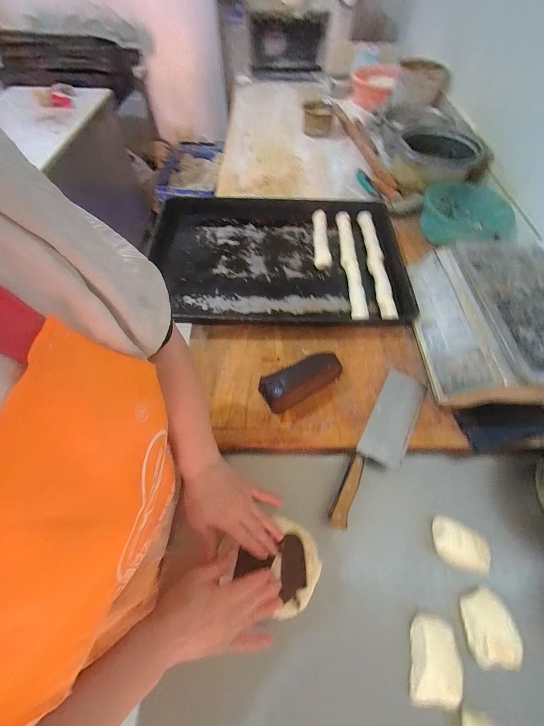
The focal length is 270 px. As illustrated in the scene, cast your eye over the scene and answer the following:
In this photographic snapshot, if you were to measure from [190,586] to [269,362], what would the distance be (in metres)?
0.373

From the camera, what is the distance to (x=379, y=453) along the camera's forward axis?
0.479 m

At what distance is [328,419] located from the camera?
50.6cm

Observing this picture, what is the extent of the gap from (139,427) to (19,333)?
0.110m

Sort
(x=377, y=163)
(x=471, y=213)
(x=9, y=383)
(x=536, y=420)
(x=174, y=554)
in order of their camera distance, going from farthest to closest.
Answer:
(x=377, y=163) → (x=471, y=213) → (x=536, y=420) → (x=174, y=554) → (x=9, y=383)

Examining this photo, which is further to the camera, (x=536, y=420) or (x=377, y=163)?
(x=377, y=163)

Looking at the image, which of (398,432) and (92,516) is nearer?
(92,516)

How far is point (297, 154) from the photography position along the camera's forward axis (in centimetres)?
124.1

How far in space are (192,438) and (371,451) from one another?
1.000 ft

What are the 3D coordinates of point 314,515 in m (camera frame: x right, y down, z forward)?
(0.076, 0.275, 0.496)

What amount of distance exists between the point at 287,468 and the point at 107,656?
330mm

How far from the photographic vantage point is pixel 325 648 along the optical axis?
1.329ft

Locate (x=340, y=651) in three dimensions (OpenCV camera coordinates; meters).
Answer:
(0.100, 0.420, 0.401)

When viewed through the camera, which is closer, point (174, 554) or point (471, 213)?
point (174, 554)

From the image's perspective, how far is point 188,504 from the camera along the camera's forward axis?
385 millimetres

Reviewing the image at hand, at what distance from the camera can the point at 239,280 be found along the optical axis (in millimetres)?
703

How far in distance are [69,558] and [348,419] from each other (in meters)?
0.426

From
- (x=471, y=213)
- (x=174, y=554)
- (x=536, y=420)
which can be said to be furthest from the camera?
(x=471, y=213)

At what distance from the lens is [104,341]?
0.230 metres

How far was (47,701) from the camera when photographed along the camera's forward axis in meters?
0.183

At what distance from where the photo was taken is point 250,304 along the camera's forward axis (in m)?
0.647

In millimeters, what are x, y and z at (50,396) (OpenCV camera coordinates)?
(-144, 21, 178)

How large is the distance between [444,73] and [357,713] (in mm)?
2060
